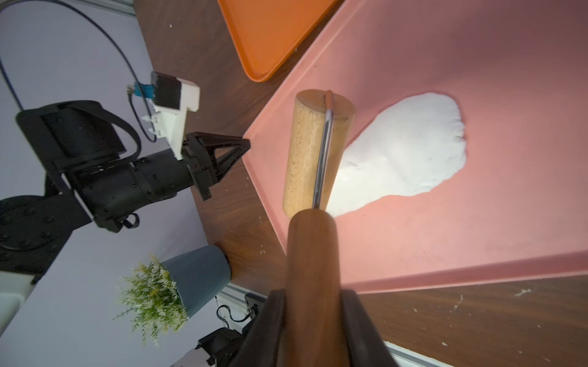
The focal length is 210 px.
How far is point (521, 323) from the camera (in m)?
0.182
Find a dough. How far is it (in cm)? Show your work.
Position in the image: (407, 149)
Opposite edges: (380, 113), (403, 195)
Size in the image = sqrt((403 - 380)^2 + (195 - 113)^2) = 85 px
Real size ≈ 8.3 cm
Distance from the camera = focal length * real size / size in the image = 210 * 8.3 / 85 = 20.5 cm
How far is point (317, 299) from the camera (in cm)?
7.8
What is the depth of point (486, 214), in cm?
17.8
